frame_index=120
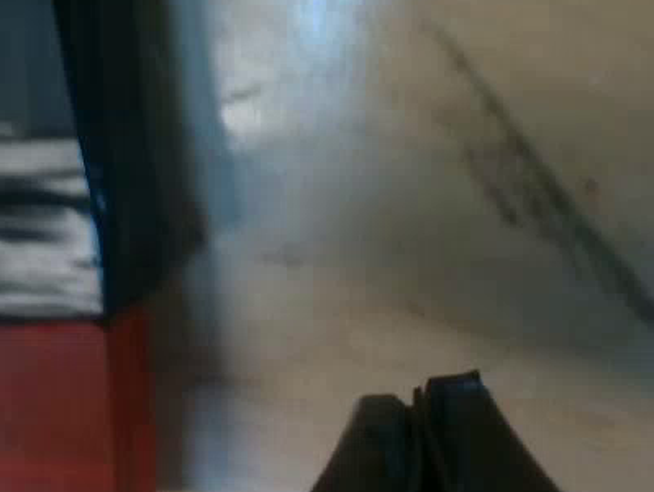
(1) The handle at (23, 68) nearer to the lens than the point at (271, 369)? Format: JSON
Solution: {"answer": true}
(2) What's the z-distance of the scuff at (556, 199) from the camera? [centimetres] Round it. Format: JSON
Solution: {"answer_cm": 16}
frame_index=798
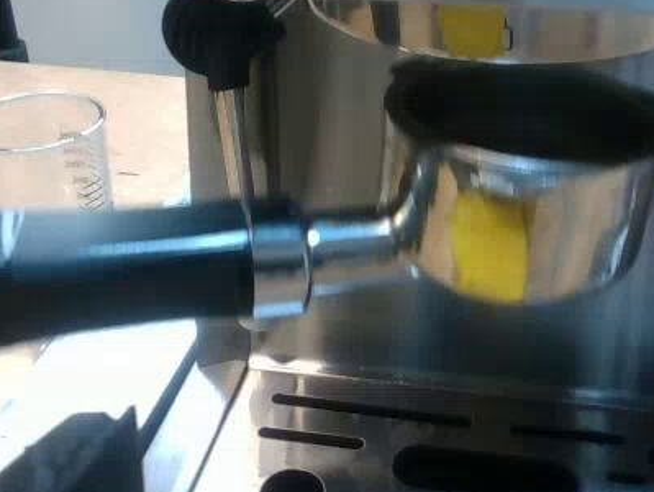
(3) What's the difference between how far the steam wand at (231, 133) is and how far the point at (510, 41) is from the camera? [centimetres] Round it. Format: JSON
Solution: {"answer_cm": 12}
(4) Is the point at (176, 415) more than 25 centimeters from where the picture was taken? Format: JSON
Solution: {"answer": true}
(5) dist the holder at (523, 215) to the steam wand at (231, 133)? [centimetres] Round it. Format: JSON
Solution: {"answer_cm": 13}
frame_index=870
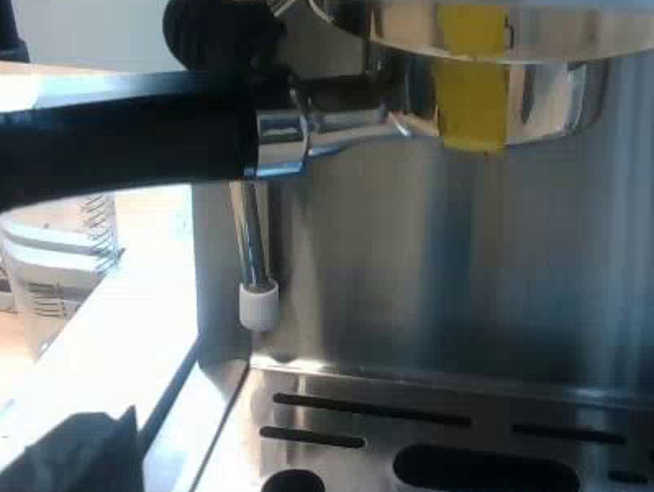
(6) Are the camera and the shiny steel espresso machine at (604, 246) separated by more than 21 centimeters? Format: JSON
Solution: {"answer": true}
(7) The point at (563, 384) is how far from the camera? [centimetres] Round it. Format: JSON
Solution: {"answer_cm": 33}
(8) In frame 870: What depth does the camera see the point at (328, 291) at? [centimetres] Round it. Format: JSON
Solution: {"answer_cm": 33}
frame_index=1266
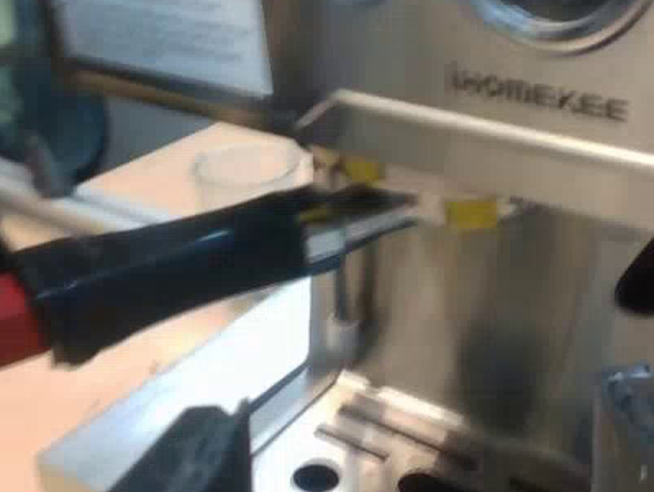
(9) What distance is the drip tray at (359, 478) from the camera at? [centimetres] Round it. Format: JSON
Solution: {"answer_cm": 39}
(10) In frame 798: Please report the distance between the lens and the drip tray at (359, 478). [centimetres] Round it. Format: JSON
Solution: {"answer_cm": 30}
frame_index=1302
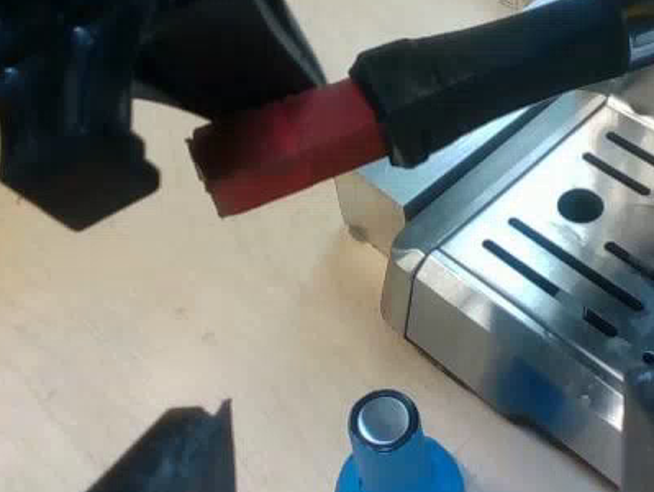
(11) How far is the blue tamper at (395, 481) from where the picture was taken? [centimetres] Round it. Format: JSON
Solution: {"answer_cm": 35}
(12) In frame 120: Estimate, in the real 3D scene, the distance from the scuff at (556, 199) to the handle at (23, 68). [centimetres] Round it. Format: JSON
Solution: {"answer_cm": 8}
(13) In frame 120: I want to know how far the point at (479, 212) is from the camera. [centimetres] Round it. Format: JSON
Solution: {"answer_cm": 16}
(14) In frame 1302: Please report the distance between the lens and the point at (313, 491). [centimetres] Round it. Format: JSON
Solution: {"answer_cm": 41}
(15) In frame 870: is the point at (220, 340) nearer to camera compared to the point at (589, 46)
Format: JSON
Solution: {"answer": false}
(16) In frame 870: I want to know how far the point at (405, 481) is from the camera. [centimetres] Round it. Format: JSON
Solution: {"answer_cm": 30}
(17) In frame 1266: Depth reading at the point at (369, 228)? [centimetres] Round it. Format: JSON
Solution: {"answer_cm": 33}
